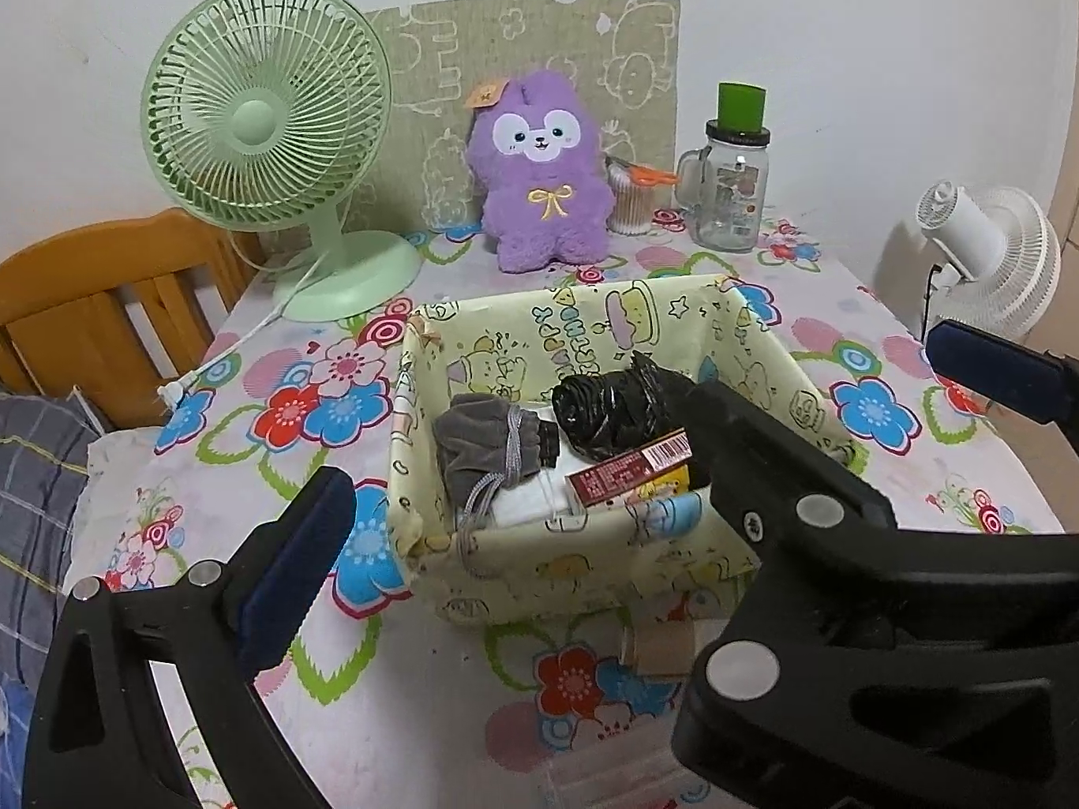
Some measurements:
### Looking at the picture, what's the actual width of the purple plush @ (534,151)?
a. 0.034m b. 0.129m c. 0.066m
b

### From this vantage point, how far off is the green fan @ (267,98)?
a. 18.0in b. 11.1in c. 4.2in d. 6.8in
b

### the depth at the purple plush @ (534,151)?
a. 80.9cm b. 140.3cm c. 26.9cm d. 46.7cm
d

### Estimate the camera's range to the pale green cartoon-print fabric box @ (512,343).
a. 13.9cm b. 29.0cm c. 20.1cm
b

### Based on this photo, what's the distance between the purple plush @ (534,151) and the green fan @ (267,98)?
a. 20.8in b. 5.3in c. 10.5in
c

